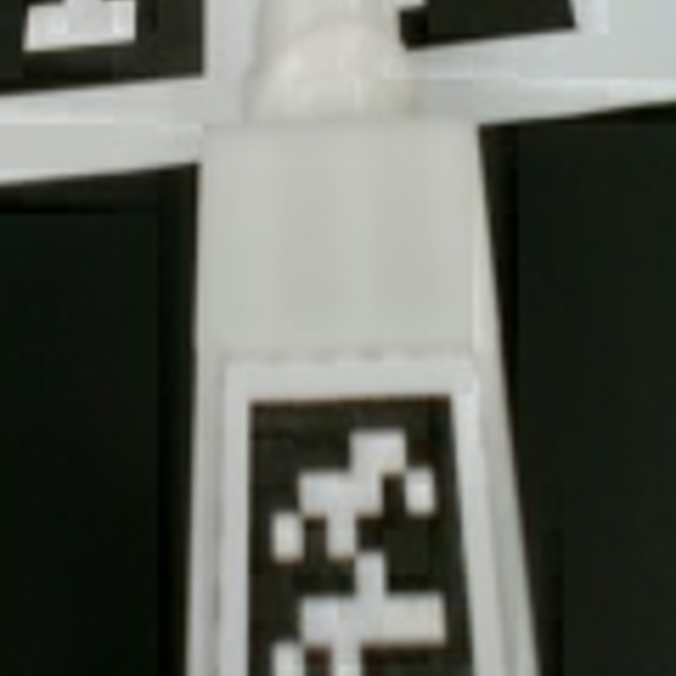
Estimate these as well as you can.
depth reading for pixel 273,661 - 3.0 inches
depth reading for pixel 98,414 - 4.8 inches
the tagged chair post at pixel 363,385 range from camera - 3.4 inches
which farther pixel 594,14 vs pixel 121,414 - pixel 594,14
closer: pixel 59,166 or pixel 76,554 - pixel 76,554
range the tagged chair post at pixel 363,385 to pixel 76,554 - 1.8 inches
pixel 628,14 distance from lens - 5.9 inches
